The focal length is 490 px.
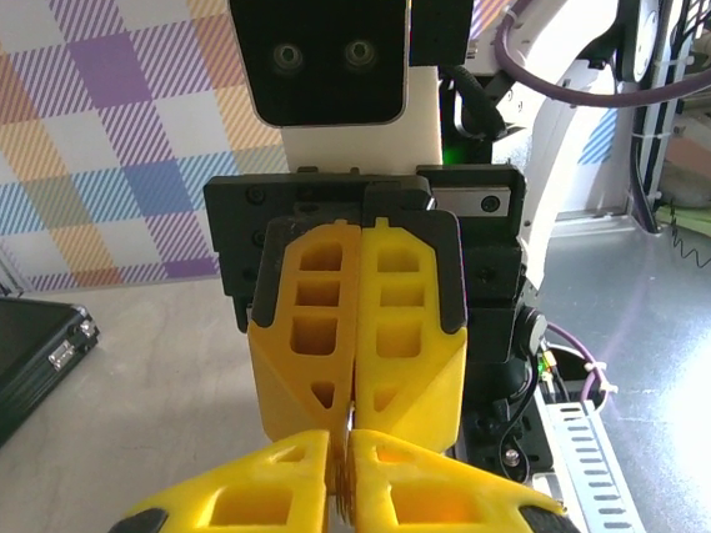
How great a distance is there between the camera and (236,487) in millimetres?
71

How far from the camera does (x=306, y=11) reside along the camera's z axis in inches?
4.58

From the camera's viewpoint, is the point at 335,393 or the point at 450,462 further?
the point at 335,393

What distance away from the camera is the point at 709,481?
0.396 m

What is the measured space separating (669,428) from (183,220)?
68.4cm

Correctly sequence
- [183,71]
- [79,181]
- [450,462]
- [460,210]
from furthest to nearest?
[79,181]
[183,71]
[460,210]
[450,462]

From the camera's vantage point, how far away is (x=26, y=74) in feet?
2.140

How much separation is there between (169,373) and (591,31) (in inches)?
21.30

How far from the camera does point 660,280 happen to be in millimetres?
589

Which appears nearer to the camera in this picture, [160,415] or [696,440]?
[696,440]

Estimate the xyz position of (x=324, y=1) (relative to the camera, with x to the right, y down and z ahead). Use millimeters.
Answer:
(-7, -62, 114)

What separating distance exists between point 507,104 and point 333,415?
25.1 centimetres

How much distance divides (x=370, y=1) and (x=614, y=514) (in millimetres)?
420

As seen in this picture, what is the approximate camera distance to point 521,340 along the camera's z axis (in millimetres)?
406

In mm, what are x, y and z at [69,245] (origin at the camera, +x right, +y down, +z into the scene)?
(-489, -36, 814)

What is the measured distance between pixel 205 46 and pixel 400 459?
0.664m

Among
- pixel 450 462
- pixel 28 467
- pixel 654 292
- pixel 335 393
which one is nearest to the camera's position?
pixel 450 462

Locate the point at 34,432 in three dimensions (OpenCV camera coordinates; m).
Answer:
(-0.361, 0.187, 0.529)

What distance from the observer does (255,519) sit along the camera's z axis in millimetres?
72

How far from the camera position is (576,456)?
427 millimetres

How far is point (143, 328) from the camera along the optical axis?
2.158 feet

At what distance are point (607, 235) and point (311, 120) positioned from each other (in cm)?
64.7

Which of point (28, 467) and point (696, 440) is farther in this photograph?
point (28, 467)
